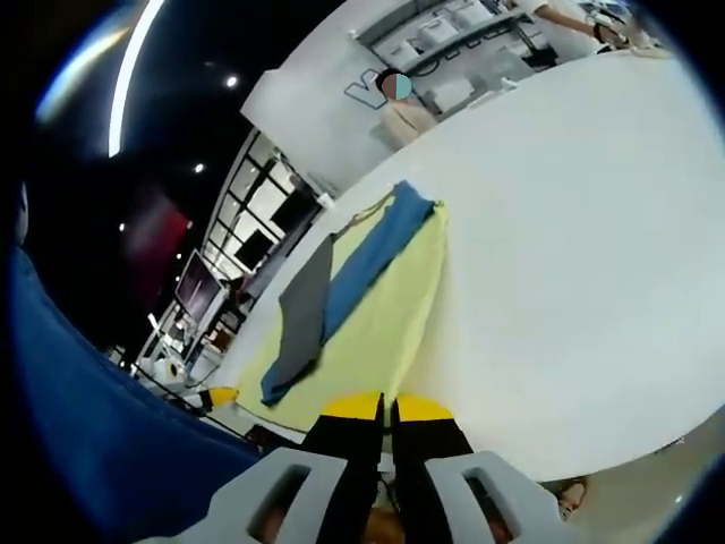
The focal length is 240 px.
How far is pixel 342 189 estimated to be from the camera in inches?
113.00

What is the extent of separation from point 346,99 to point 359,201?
7.874ft

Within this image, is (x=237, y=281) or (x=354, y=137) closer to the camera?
(x=354, y=137)

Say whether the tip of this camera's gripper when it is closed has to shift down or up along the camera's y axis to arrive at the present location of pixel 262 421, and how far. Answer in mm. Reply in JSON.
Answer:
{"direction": "down", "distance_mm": 102}

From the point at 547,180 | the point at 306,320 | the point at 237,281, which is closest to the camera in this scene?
the point at 547,180

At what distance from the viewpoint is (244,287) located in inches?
118.63

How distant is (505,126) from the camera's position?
322 mm

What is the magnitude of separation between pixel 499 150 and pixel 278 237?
16.202ft

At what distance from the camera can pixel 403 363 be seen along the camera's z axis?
14.2 centimetres

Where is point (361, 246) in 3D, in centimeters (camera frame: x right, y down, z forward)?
(-2.3, -5.5, 35.4)

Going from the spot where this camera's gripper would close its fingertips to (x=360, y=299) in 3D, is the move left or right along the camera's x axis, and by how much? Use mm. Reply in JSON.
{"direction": "left", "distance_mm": 28}

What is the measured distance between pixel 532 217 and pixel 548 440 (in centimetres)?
15.2

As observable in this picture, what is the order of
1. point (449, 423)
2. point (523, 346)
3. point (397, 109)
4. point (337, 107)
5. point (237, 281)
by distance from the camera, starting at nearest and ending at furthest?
point (449, 423)
point (523, 346)
point (397, 109)
point (337, 107)
point (237, 281)

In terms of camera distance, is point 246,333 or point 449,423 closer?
point 449,423

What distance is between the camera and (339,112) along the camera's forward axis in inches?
90.10

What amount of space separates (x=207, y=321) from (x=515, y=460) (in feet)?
3.097

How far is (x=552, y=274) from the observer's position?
0.110 m

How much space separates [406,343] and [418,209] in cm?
19.0

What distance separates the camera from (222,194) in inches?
159.60

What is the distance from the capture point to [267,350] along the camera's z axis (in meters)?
0.354

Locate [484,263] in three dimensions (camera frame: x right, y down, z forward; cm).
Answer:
(7.7, -1.4, 16.0)

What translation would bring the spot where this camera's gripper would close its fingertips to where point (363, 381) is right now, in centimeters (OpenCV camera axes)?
(-2.1, 1.2, 2.8)

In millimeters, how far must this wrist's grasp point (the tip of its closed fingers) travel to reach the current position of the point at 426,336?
38

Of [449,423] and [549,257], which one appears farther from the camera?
[549,257]

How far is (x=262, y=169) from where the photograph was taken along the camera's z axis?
143.21 inches

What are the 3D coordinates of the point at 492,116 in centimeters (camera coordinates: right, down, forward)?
(28.3, -41.2, 43.4)

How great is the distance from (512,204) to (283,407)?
0.942 feet
